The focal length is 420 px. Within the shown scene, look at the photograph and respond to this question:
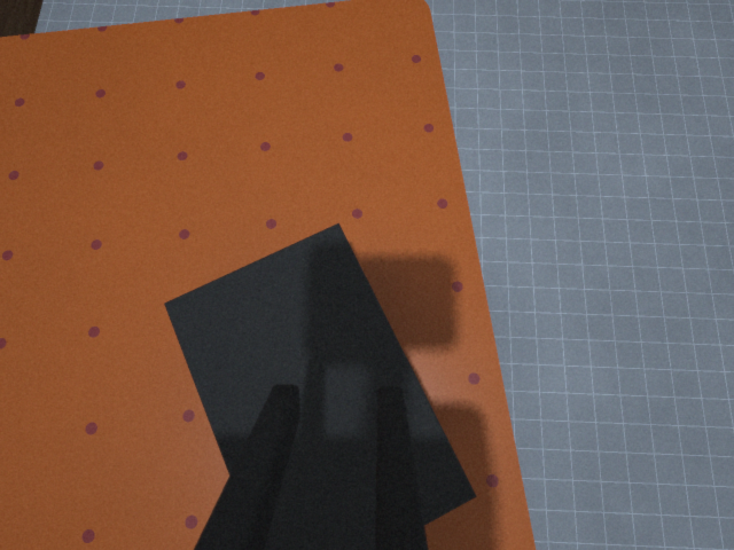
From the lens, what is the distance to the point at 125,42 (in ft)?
0.85

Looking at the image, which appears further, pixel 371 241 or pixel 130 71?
pixel 130 71

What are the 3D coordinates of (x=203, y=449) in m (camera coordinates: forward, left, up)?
(0.203, 0.079, -0.085)

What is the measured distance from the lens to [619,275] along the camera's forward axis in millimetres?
224

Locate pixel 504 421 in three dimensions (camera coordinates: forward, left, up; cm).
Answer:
(20.5, -6.7, -7.2)

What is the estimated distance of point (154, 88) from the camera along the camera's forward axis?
0.25 meters

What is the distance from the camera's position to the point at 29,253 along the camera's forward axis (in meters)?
0.23

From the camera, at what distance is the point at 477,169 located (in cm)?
23.9

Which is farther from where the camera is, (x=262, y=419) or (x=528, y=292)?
(x=528, y=292)

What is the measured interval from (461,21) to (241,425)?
0.26 m

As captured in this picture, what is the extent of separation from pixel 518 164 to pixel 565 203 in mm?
34

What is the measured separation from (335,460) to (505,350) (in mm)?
110

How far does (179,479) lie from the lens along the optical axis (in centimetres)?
20.0

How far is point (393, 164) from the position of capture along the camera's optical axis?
23.8 centimetres

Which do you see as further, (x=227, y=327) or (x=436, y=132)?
(x=436, y=132)

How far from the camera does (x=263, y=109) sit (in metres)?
0.25

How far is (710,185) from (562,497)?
0.19 meters
